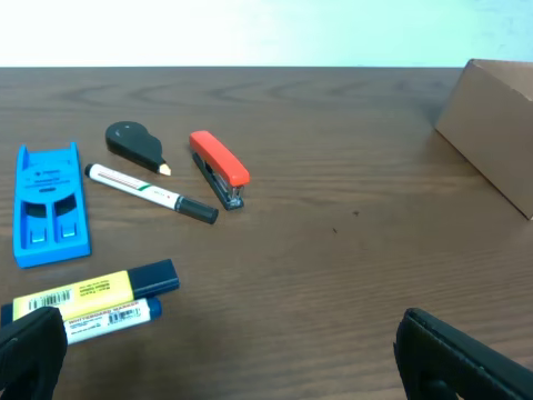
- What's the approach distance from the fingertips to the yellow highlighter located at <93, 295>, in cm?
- 12.0 cm
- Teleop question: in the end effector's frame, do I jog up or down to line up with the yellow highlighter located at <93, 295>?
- down
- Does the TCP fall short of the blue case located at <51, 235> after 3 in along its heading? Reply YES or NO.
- YES
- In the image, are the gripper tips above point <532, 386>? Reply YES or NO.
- YES
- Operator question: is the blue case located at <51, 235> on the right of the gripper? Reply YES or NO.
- NO
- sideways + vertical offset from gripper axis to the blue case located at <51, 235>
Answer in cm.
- left: 13.5 cm, then down: 7.3 cm
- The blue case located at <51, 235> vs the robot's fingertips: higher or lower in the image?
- higher
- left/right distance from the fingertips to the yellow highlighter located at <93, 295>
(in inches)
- left: 3.6 in
